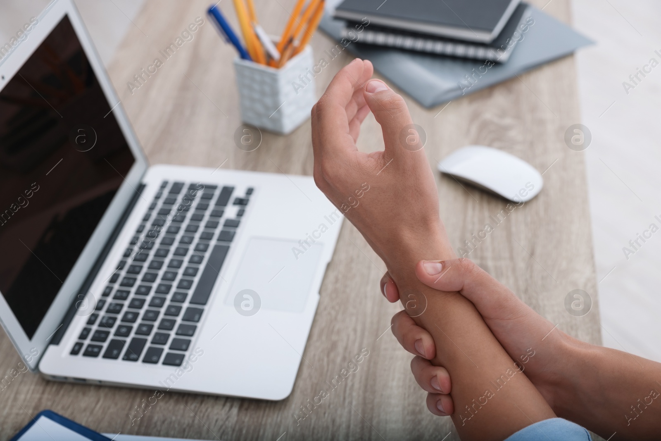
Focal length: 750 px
Which one is closer to the lens, point (424, 359) or the white pencil holder, in this image? Use a full sentence.
Of point (424, 359) and the white pencil holder, the shallower in depth is point (424, 359).

How far does the black laptop key at (210, 275) lie from the point of view of this shot (centimetres)? Round it. Use a full sentence.
Seen from the camera, the black laptop key at (210, 275) lies at a depth of 80 cm.

Compute the norm of the vector from the white computer mouse at (494, 172) to point (505, 216). In centimetres, please. Round it. Use a full sentence.
In the real scene, the white computer mouse at (494, 172) and point (505, 216) are separated by 6 cm, point to point.

Is the laptop keyboard less than 60 cm from the camera?
No

